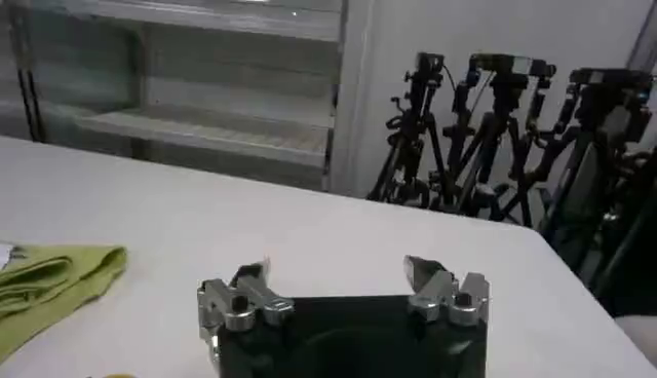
- For this image, determine the depth of pixel 638,45.
- Somewhere near 50.7 in.
- Please report the distance between the lens and pixel 535,276.
- 17.4 in.
- distance from camera to pixel 171,81?
- Around 56.3 in.
- Compute the depth of pixel 33,68 in camera coordinates.
- Maybe 40.0 in.
- Pixel 61,95 or pixel 33,296: which one is nearer the camera?
- That would be pixel 33,296.
- distance from pixel 33,68 to pixel 334,31?
- Best guess: 35.9 in.
- Does pixel 334,31 sit beyond the 20 in mark from the camera?
- yes
